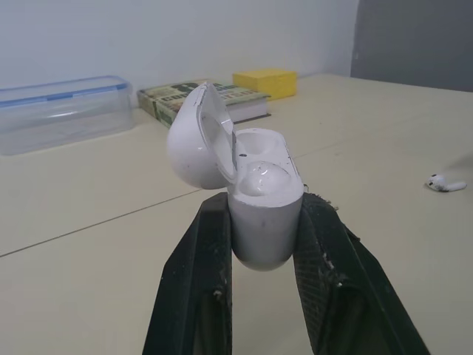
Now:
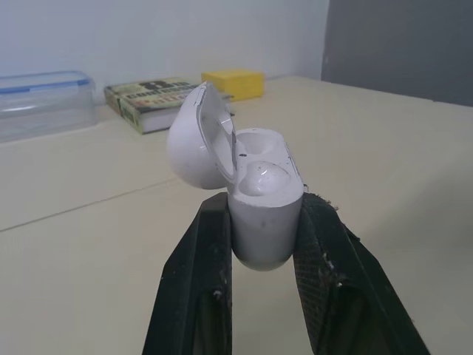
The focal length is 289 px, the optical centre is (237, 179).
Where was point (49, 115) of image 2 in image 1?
[89, 119]
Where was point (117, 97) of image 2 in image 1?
[153, 101]
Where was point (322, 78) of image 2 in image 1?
[352, 75]
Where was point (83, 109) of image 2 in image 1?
[121, 113]
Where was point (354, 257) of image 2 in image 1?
on the gripper
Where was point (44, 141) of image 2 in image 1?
[86, 145]
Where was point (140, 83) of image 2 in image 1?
[172, 86]
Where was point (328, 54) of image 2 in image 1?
[359, 50]
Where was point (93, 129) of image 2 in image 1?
[131, 133]
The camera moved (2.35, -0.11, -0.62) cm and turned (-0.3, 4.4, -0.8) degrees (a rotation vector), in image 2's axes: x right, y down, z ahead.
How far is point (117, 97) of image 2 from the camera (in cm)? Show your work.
Match in image 1: (153, 101)
Lens distortion: small
Without the rotation = (153, 101) rotated by (0.3, -4.4, 0.8) degrees = (129, 96)
Disparity in x = 129 − 117 = 12 px
Pixels from centre = 129 − 237 = -108 px
Depth = (focal length × move right − pixels from centre × move ahead) / disparity = (289 × 2.35 − (-108) × (-0.62)) / 12 = (679.15 − 66.96) / 12 = 612.19 / 12 = 51.0 cm
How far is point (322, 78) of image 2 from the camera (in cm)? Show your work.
Match in image 1: (352, 75)
Lens distortion: small
Without the rotation = (352, 75) rotated by (0.3, -4.4, 0.8) degrees = (329, 78)
Disparity in x = 329 − 322 = 7 px, too small to triangulate
Depth ≈ 90.7 cm
